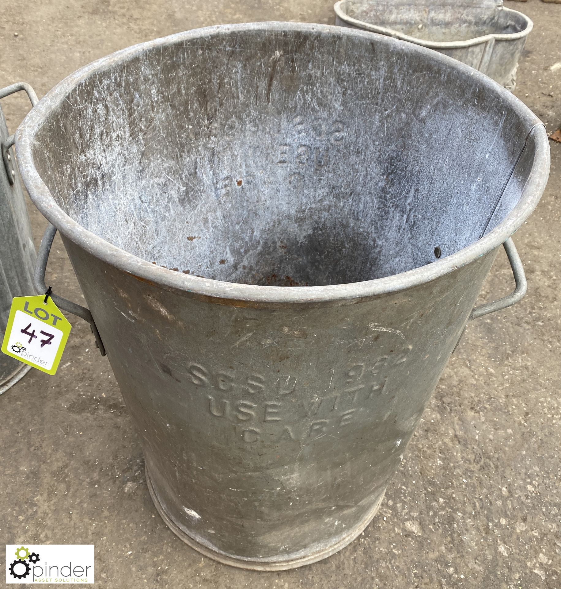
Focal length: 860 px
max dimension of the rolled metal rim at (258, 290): 0.430 m.
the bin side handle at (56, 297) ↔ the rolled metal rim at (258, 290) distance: 0.263 m.
